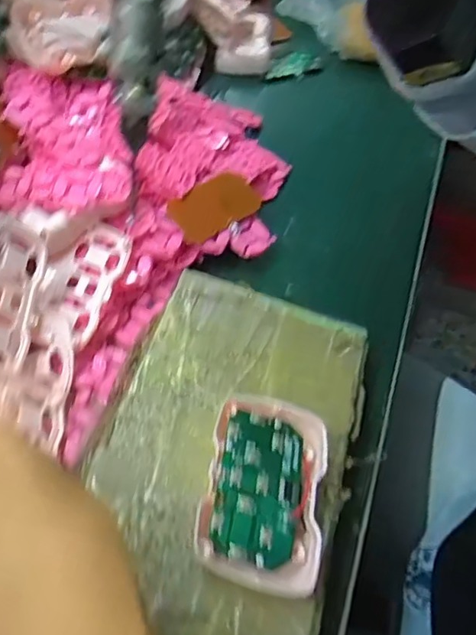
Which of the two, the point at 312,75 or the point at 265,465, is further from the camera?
the point at 312,75

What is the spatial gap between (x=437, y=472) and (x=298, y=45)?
451 mm

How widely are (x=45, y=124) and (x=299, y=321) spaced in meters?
0.219

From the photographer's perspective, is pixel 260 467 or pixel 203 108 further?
pixel 203 108

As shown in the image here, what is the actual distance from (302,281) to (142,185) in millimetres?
136

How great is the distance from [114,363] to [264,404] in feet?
0.318

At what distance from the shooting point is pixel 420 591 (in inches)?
14.91

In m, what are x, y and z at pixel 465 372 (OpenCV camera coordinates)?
(0.503, 0.124, 1.441)

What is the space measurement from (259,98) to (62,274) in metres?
0.317

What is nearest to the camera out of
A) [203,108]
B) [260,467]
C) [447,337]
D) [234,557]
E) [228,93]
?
[234,557]

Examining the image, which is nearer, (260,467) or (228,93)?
(260,467)

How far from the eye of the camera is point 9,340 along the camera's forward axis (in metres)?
0.287

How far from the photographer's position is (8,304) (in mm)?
287

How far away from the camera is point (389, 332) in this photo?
397 millimetres

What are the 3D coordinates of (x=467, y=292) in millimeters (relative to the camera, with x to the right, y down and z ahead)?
(570, -69, 1617)

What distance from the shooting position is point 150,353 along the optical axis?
32.1 cm

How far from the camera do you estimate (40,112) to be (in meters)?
0.360

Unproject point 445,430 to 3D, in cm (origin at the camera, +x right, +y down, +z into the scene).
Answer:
(16.5, 9.4, 51.6)

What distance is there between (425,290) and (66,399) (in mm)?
1412

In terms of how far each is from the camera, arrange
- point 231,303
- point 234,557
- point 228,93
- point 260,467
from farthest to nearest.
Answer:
point 228,93 > point 231,303 > point 260,467 > point 234,557

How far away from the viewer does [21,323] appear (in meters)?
0.292

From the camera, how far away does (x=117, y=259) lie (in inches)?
13.61

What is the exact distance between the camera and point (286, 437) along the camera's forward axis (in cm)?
29.0
